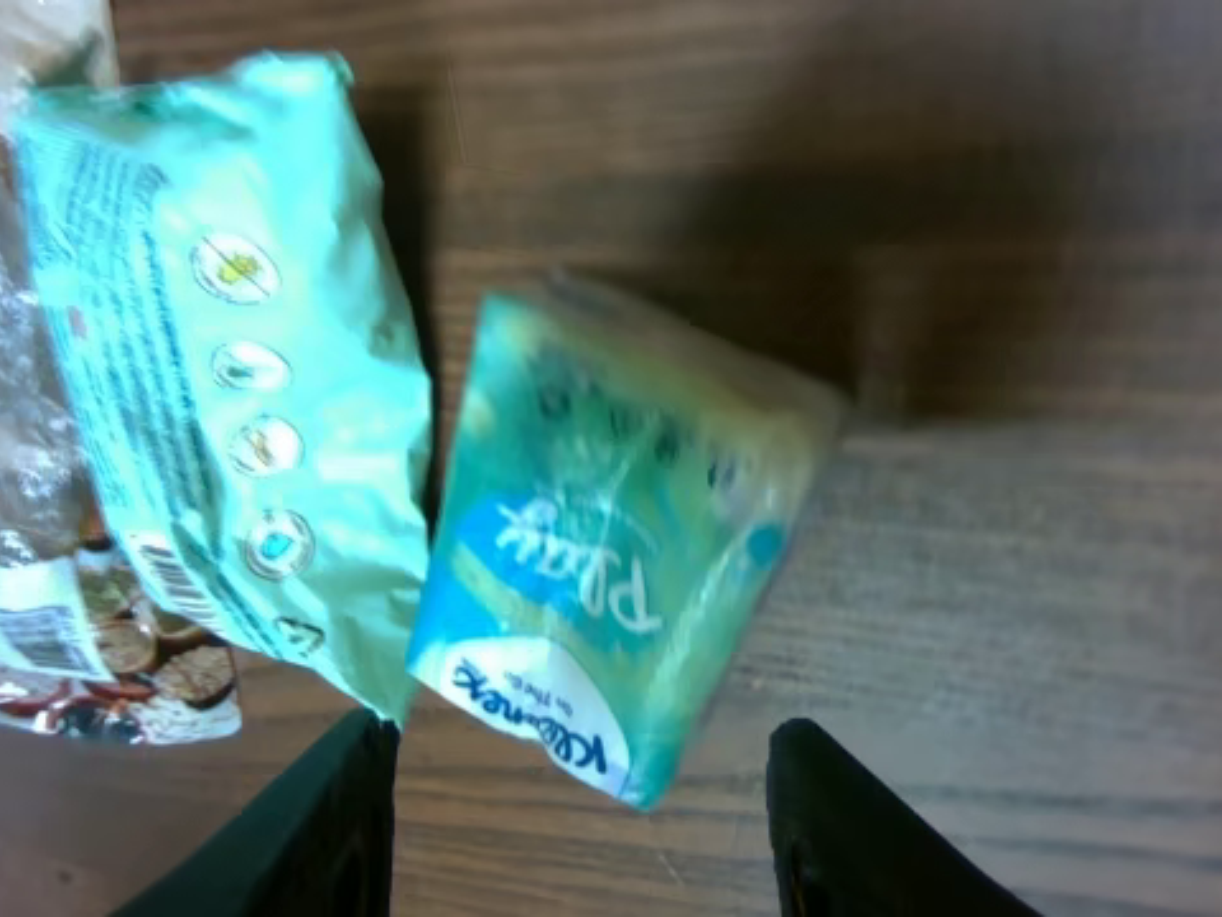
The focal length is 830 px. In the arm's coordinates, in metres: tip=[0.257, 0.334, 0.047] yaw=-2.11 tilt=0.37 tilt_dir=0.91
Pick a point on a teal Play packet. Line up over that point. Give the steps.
Teal Play packet: at (645, 441)
Spot straight below the gripper: (668, 632)
Gap right in the picture ≈ -0.005 m
Gap up in the picture ≈ 0.027 m
Picture right, in the arm's axes = (cos(yaw), sin(yaw)) = (cos(-2.11), sin(-2.11)) = (-0.513, -0.858)
Picture up, in the arm's axes = (-sin(yaw), cos(yaw)) = (0.858, -0.513)
Move = gap right · picture right + gap up · picture up = -0.005 · (-0.513, -0.858) + 0.027 · (0.858, -0.513) = (0.026, -0.010) m
Target = tip + move = (0.257, 0.334) + (0.026, -0.010) = (0.283, 0.324) m
Length of the move = √(0.026² + (-0.010)²) = 0.028 m
Lined up before the move (within 0.02 m)? 0.028 ≥ 0.02, so no
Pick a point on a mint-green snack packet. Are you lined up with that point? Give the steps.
Mint-green snack packet: at (215, 276)
Spot straight below the gripper: (668, 632)
Gap right in the picture ≈ -0.069 m
Gap up in the picture ≈ 0.046 m
Picture right, in the arm's axes = (cos(yaw), sin(yaw)) = (cos(-2.11), sin(-2.11)) = (-0.513, -0.858)
Picture up, in the arm's axes = (-sin(yaw), cos(yaw)) = (0.858, -0.513)
Move = gap right · picture right + gap up · picture up = -0.069 · (-0.513, -0.858) + 0.046 · (0.858, -0.513) = (0.075, 0.036) m
Target = tip + move = (0.257, 0.334) + (0.075, 0.036) = (0.332, 0.370) m
Length of the move = √(0.075² + 0.036²) = 0.083 m
Lined up (within 0.02 m)? 0.083 ≥ 0.02, so no
